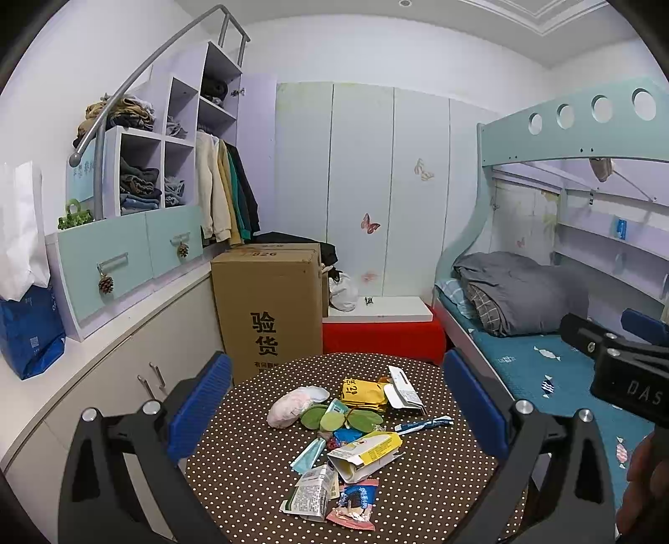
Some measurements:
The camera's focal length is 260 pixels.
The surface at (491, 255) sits 151.5 cm from the camera.
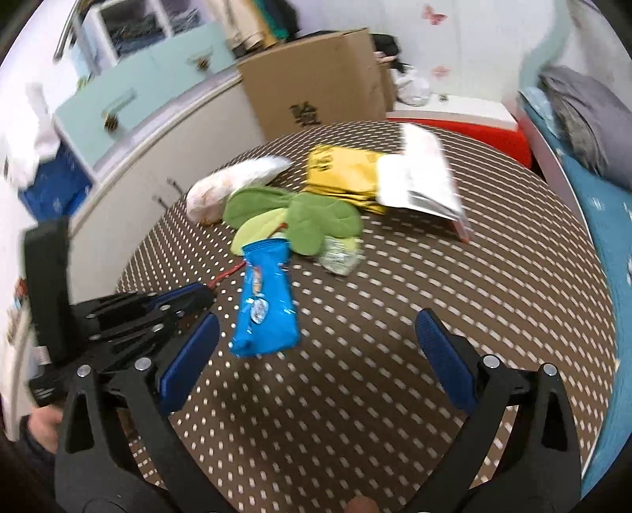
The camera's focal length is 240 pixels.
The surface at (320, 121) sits 80.0 cm from the camera.
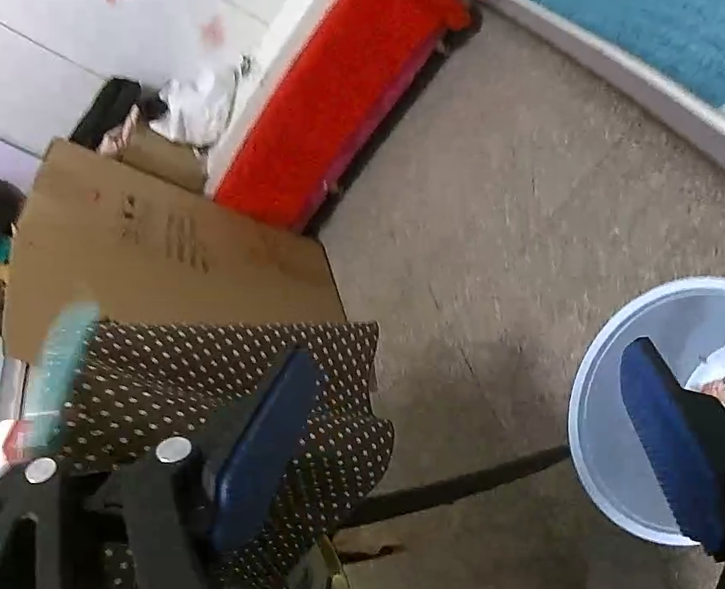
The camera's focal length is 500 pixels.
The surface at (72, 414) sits 26.5 cm from the camera.
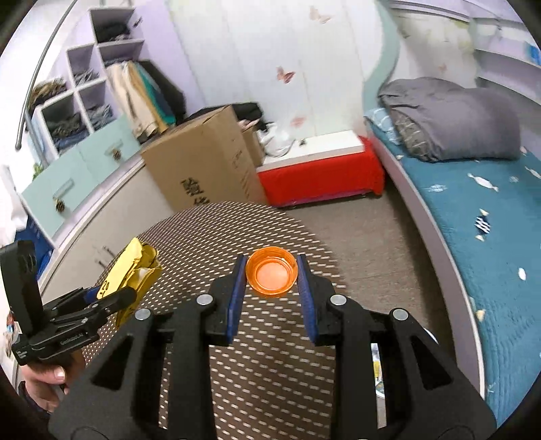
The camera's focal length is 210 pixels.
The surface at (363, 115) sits 125.6 cm from the camera.
